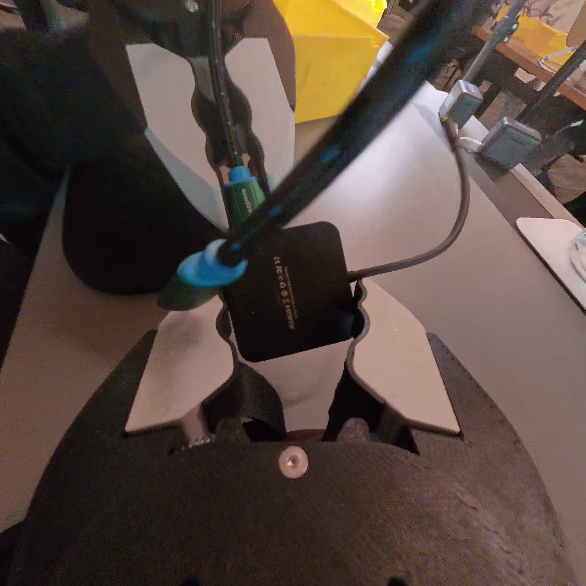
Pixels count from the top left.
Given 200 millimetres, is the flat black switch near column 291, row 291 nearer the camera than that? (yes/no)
Yes.
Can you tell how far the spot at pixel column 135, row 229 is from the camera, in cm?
Approximately 19.2 centimetres.
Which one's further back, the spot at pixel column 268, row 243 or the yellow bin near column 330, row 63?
The yellow bin near column 330, row 63.
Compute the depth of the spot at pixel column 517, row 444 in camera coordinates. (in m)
Approximately 0.057 metres.
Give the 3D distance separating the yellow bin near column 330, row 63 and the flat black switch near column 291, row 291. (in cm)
Approximately 35.2 centimetres.
